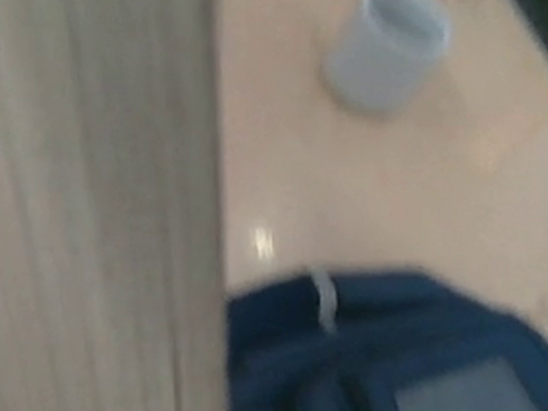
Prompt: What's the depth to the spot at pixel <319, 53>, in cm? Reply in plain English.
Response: Along the camera's viewing axis, the spot at pixel <319, 53> is 64.0 cm out.

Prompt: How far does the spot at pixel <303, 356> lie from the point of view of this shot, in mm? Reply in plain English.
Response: Along the camera's viewing axis, the spot at pixel <303, 356> is 395 mm out.

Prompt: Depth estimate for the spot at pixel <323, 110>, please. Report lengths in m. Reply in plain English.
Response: The z-distance from the camera to the spot at pixel <323, 110> is 0.598 m.

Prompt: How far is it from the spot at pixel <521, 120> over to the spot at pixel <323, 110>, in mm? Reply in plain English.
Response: In the real scene, the spot at pixel <521, 120> and the spot at pixel <323, 110> are separated by 196 mm, point to point.

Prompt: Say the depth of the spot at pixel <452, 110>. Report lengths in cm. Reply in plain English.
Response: The depth of the spot at pixel <452, 110> is 65.9 cm.

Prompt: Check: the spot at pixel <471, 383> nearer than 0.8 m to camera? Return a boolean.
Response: True

